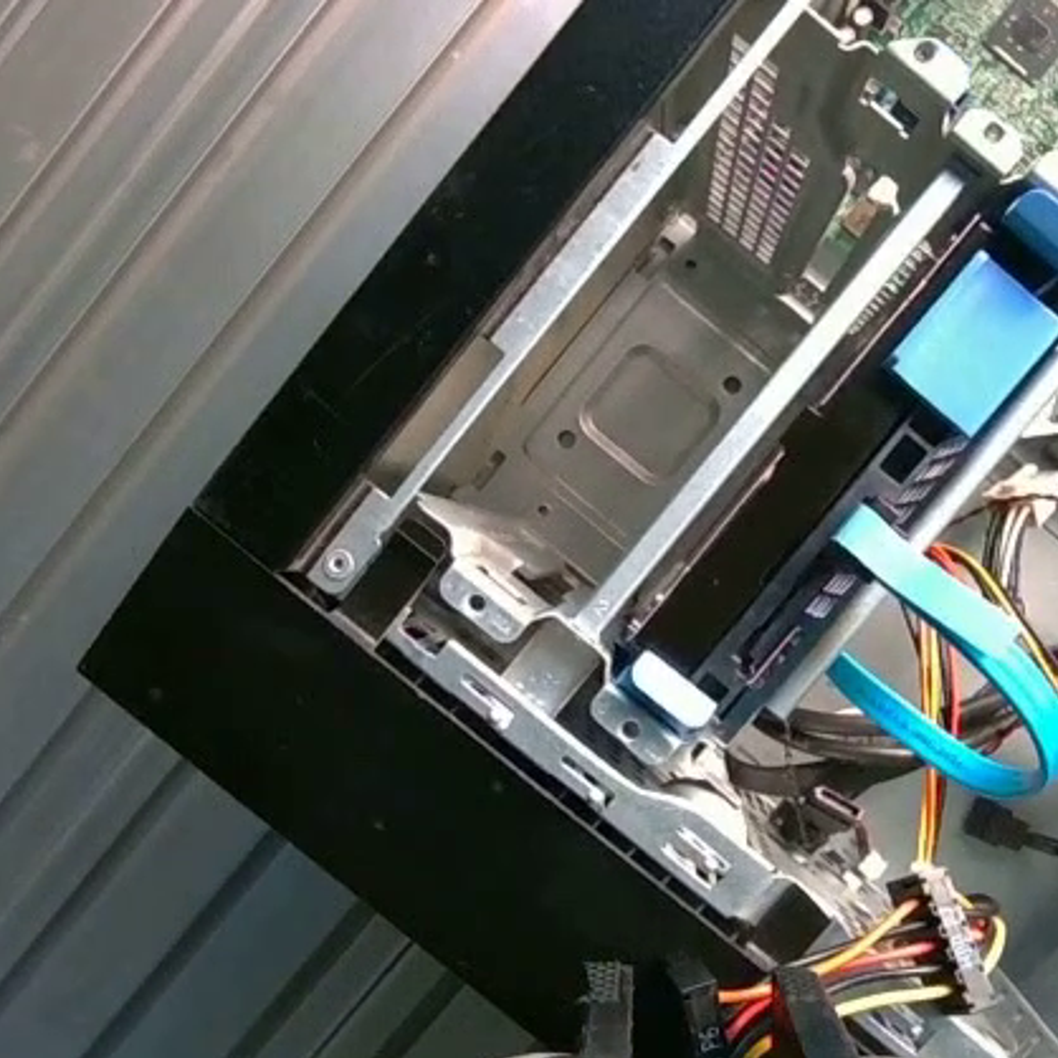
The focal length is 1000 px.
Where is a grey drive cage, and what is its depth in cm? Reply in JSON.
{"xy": [639, 383], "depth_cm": 33.5}
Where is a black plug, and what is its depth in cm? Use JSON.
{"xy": [699, 1023], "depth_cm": 15.7}
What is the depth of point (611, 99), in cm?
16.0
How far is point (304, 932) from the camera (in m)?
0.36
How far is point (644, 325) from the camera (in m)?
0.33
